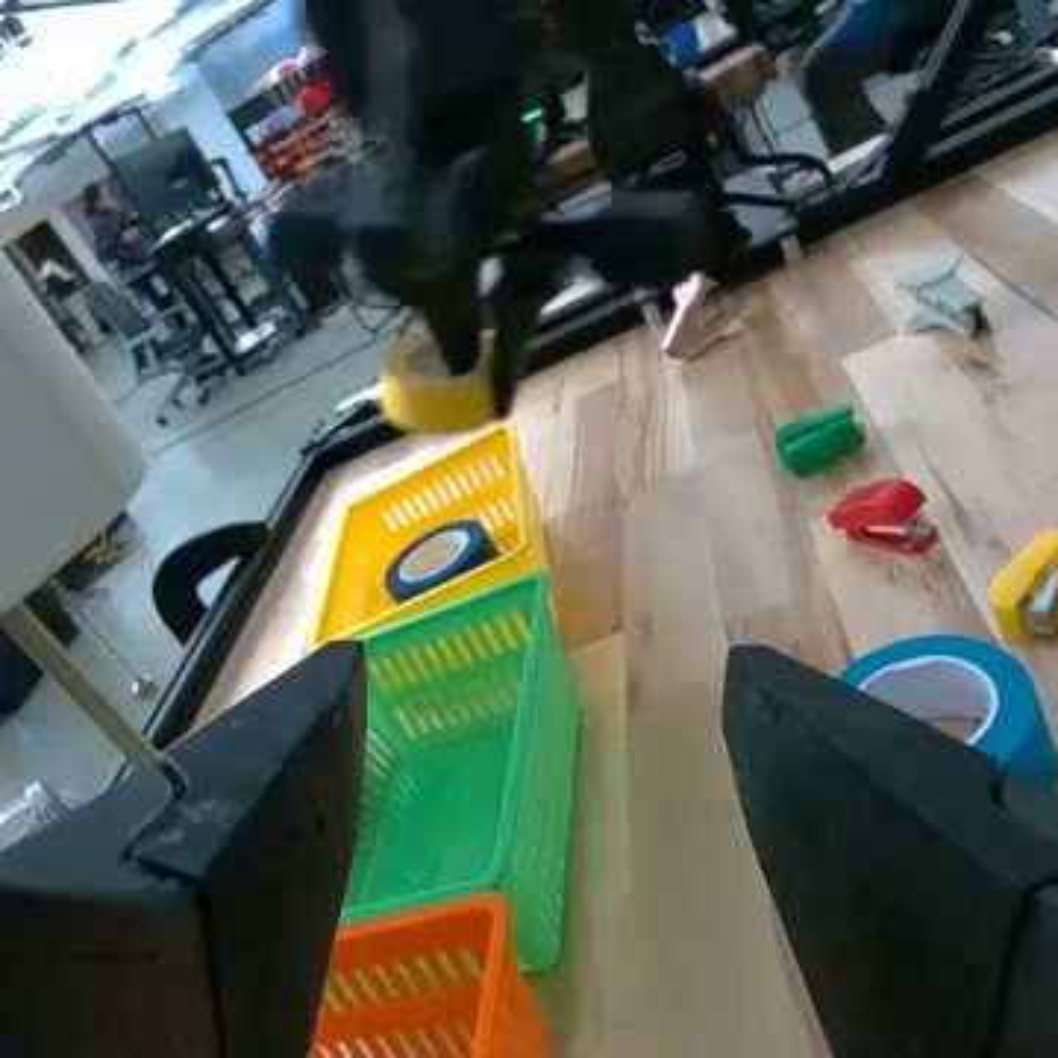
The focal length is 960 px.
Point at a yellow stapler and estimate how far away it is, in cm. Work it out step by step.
Position in the image: (1041, 589)
Edge pixels: (1040, 533), (1040, 636)
Span in the image = 636 - 533 = 103 px
Physical span ≈ 3.5 cm
Distance = focal length * physical span / span in the image = 960 * 3.5 / 103 = 32.6 cm
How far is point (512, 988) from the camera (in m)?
0.245
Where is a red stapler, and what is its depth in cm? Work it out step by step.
Position in the image: (877, 518)
Edge pixels: (830, 515), (921, 515)
Span in the image = 921 - 830 = 91 px
Physical span ≈ 3.4 cm
Distance = focal length * physical span / span in the image = 960 * 3.4 / 91 = 35.9 cm
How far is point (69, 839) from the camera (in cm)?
6.3
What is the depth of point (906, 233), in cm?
63.0
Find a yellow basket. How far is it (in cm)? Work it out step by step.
Position in the image: (474, 486)
Edge pixels: (329, 569), (534, 494)
Span in the image = sqrt((534 - 329)^2 + (569 - 494)^2) = 218 px
Physical span ≈ 11.9 cm
Distance = focal length * physical span / span in the image = 960 * 11.9 / 218 = 52.4 cm
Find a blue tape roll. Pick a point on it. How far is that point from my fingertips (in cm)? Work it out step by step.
Where the fingertips would meet: pixel (565, 704), depth ≈ 11.0 cm
Blue tape roll: pixel (930, 674), depth ≈ 28.8 cm
Ahead = object depth - fingertip depth = 28.8 - 11.0 = 17.8 cm
Right of the fingertips ≈ 12.8 cm
Down from the fingertips ≈ 2.2 cm
Distance = sqrt(ahead^2 + right^2 + down^2) = sqrt(17.8^2 + 12.8^2 + 2.2^2) = 22.0 cm
